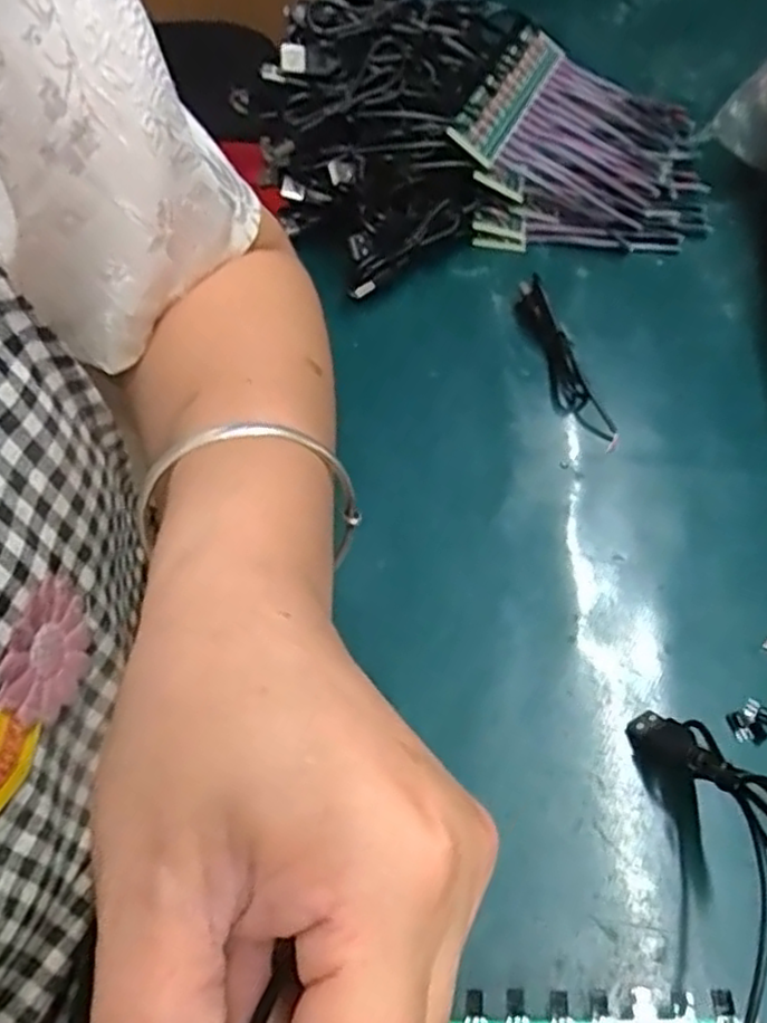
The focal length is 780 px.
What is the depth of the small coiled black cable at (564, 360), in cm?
41.7
